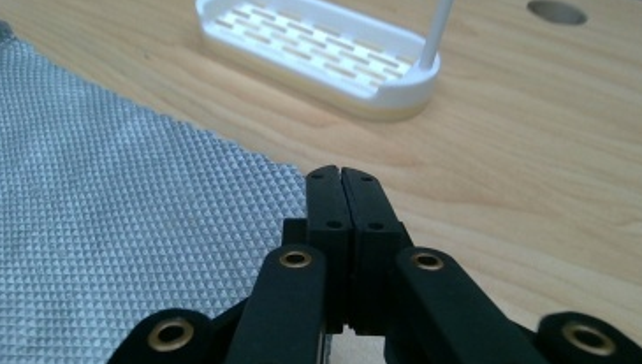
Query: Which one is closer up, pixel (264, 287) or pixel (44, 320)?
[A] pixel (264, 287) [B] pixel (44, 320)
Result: A
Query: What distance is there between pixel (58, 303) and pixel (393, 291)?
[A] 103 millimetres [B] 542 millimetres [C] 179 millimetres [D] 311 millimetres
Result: A
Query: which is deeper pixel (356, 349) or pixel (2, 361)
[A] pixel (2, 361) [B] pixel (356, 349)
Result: B
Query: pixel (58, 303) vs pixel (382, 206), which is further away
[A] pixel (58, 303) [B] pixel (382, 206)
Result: A
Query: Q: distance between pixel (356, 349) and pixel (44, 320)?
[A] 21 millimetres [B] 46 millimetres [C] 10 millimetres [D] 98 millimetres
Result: D
